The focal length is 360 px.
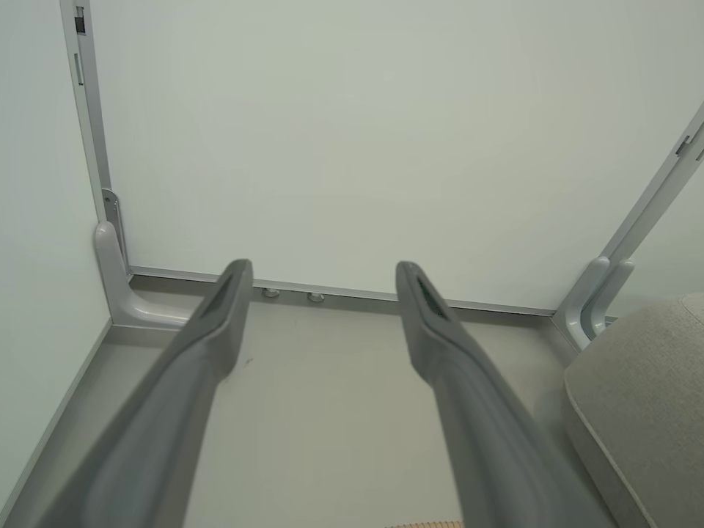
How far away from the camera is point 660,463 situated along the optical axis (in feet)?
1.527

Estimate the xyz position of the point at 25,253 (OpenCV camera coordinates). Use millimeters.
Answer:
(-322, -10, 314)

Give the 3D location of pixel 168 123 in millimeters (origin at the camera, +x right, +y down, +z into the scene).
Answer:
(-273, -211, 500)

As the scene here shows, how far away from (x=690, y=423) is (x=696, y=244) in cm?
54.1

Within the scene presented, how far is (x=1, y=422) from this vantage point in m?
0.304

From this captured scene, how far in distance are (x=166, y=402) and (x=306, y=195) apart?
1.848 feet

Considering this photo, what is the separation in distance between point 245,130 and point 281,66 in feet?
0.350

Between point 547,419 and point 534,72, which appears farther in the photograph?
point 547,419

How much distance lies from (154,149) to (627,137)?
776 millimetres

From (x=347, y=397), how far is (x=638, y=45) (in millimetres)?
707

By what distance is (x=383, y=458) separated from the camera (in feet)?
1.854

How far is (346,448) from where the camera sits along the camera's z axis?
1.843 ft

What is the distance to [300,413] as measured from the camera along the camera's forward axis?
0.588 metres

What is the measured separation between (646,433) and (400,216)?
0.453 m

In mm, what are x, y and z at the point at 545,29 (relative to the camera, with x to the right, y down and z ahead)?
(270, -327, 505)

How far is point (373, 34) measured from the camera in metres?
0.475

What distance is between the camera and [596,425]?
1.819 ft

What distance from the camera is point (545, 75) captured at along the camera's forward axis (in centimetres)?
54.5

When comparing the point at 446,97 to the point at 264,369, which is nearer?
the point at 446,97

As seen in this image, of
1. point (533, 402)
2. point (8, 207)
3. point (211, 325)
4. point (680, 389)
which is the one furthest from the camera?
point (533, 402)

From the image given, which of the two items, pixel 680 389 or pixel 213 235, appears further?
pixel 213 235

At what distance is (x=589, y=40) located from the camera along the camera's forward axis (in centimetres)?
52.3

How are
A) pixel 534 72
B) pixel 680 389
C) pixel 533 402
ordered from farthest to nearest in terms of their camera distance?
pixel 533 402
pixel 534 72
pixel 680 389
